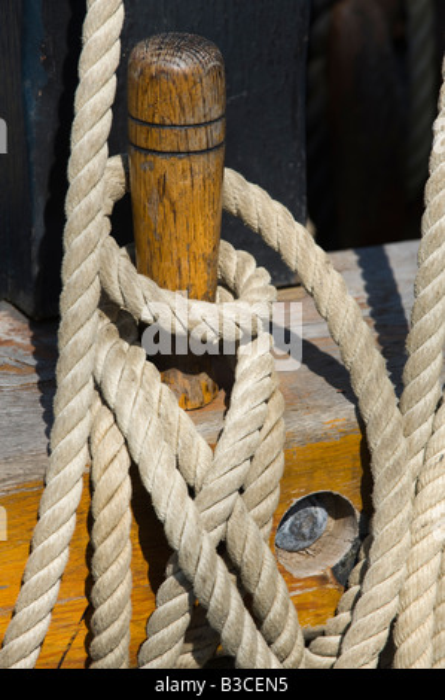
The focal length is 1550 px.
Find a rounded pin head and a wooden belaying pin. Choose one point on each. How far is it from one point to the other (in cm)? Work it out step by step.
Rounded pin head: at (176, 81), depth ~ 70.9 cm
Wooden belaying pin: at (179, 179), depth ~ 72.9 cm
Gap across the image ~ 4.3 cm
Depth gap = 72.9 - 70.9 = 2.0 cm
Straight-line distance = sqrt(gap across the image**2 + depth gap**2) = sqrt(4.3**2 + 2.0**2) = 4.7 cm
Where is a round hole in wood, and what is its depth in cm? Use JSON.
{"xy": [319, 535], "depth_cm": 82.3}
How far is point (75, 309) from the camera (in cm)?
72.4
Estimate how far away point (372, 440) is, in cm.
78.4
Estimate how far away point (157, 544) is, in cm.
77.4
